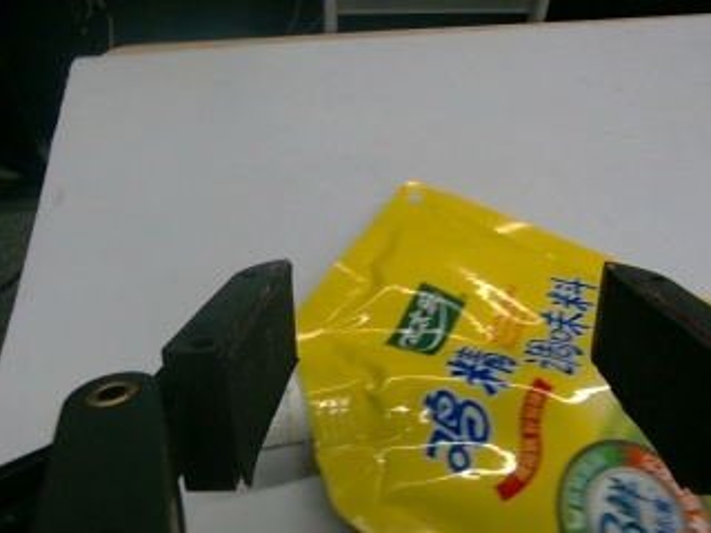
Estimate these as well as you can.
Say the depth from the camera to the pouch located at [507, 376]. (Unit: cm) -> 15.5cm
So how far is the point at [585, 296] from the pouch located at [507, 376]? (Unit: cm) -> 6.0cm
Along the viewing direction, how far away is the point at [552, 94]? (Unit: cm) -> 33.7cm
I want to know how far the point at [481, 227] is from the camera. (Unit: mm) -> 218mm
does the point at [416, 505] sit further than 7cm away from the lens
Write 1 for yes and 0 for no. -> 1
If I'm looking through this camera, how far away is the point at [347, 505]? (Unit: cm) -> 13.8cm
